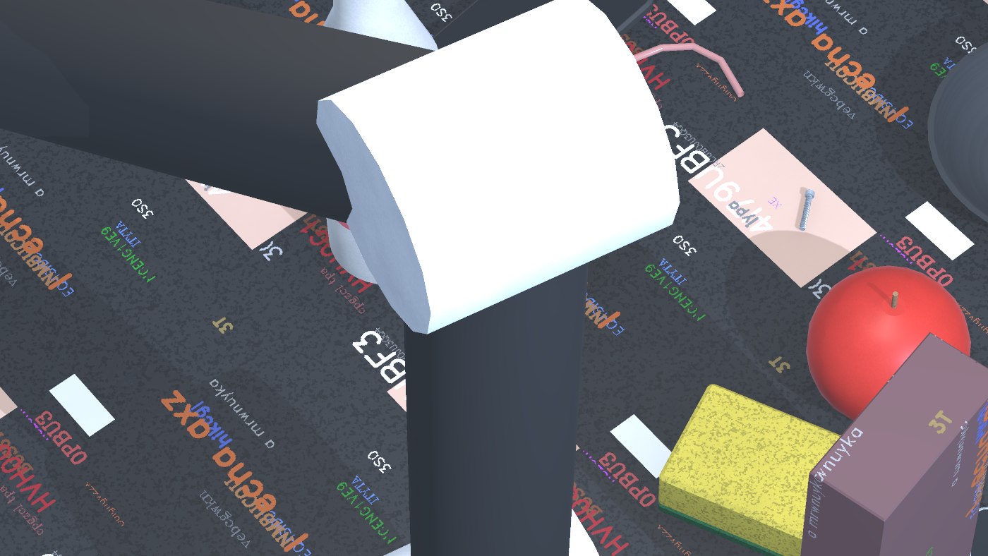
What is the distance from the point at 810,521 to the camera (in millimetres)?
1362

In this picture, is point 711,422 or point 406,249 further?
point 711,422

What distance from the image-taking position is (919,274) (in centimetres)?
152.8

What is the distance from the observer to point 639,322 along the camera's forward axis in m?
1.590

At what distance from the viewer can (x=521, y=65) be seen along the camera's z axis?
1.020 m

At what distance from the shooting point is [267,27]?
3.597 feet

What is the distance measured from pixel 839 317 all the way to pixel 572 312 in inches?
17.21

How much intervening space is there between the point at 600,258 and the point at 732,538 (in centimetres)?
16.9

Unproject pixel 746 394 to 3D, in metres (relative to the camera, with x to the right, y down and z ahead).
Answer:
(0.120, 0.055, 1.566)

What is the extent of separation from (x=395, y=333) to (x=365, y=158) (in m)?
0.582

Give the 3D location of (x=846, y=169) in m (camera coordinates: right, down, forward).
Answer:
(0.174, -0.054, 1.637)

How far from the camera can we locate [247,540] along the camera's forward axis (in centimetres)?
153.0

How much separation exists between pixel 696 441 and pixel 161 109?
47.6 cm

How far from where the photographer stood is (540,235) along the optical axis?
1.019 meters

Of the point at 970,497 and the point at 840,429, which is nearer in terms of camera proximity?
the point at 970,497

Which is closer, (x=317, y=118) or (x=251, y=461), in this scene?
(x=317, y=118)

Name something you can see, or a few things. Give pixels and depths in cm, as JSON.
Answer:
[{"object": "sponge", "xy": [743, 472], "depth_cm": 150.7}]

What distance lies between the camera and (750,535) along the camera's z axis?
150.9cm
